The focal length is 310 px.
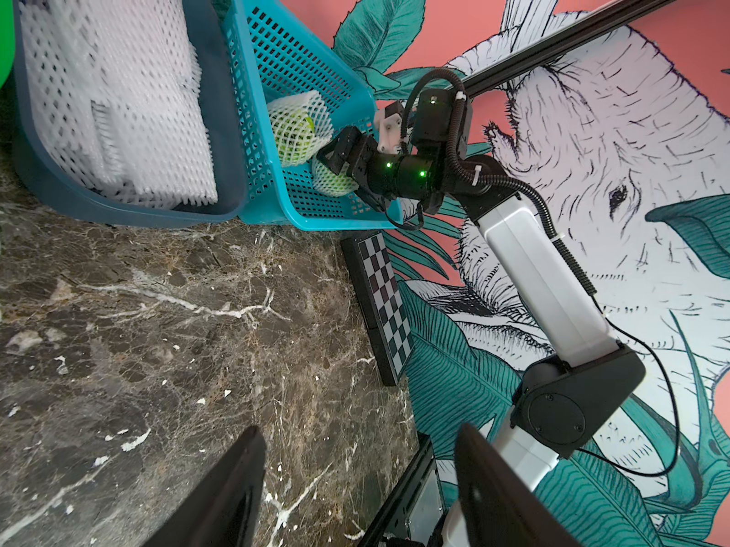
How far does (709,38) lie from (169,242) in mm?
894

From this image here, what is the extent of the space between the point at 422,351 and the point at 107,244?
26.07 inches

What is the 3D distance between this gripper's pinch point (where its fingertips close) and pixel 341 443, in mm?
413

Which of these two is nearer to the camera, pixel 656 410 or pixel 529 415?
pixel 529 415

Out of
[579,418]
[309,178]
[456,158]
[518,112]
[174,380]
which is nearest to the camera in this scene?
[174,380]

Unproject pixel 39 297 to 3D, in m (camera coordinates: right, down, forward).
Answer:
(-0.225, 0.015, 0.206)

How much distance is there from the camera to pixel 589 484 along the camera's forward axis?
0.617 meters

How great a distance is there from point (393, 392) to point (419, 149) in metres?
0.453

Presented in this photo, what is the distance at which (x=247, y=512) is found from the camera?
8.3 centimetres

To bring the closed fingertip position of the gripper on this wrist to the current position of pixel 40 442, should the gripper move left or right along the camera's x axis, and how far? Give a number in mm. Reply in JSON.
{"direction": "left", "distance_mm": 207}

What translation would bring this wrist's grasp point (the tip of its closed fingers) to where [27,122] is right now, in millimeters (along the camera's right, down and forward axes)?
(-189, -128, 70)

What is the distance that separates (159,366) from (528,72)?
0.826 meters

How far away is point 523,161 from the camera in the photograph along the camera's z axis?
26.28 inches

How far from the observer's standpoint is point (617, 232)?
0.590 metres

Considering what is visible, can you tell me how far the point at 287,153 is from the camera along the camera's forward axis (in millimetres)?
419

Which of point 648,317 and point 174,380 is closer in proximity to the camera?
point 174,380

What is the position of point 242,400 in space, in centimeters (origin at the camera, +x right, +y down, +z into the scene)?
(-13.2, 12.8, 33.2)

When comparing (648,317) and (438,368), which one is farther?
(438,368)

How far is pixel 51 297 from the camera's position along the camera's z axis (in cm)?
21.2

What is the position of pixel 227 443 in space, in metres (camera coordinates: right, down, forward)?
(-0.137, 0.158, 0.307)

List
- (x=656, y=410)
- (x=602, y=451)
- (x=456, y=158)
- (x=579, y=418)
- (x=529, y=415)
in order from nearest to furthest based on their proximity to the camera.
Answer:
1. (x=579, y=418)
2. (x=529, y=415)
3. (x=456, y=158)
4. (x=656, y=410)
5. (x=602, y=451)

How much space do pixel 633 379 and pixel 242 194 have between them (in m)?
0.408

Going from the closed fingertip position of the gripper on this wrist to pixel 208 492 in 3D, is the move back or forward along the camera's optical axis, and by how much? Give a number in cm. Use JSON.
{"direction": "back", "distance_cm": 2.8}

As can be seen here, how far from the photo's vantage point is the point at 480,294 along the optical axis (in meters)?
0.706

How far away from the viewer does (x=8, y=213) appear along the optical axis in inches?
7.87

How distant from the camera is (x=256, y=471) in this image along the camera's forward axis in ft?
0.293

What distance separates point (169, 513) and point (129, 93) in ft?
1.010
